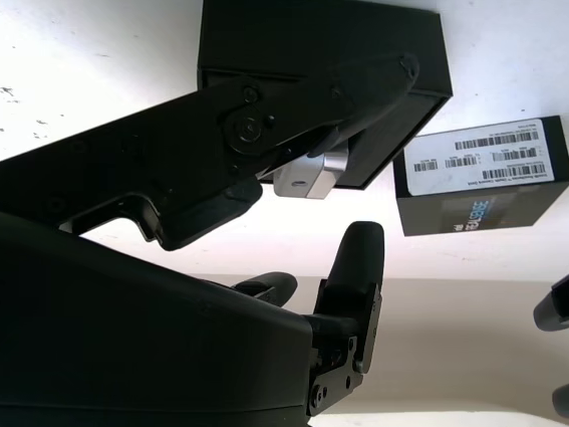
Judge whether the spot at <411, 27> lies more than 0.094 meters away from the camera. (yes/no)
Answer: yes
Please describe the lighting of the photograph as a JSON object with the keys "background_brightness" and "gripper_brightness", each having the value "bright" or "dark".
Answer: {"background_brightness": "bright", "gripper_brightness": "dark"}
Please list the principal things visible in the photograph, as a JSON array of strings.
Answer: ["black robotic gripper", "large black box", "small silver metallic object", "smaller dark box with a white barcode label", "white surface"]
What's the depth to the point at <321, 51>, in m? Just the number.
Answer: 0.135
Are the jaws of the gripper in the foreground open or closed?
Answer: Open
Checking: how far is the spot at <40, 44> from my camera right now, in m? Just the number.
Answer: 0.166
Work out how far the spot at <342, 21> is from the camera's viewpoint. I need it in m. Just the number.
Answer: 0.140
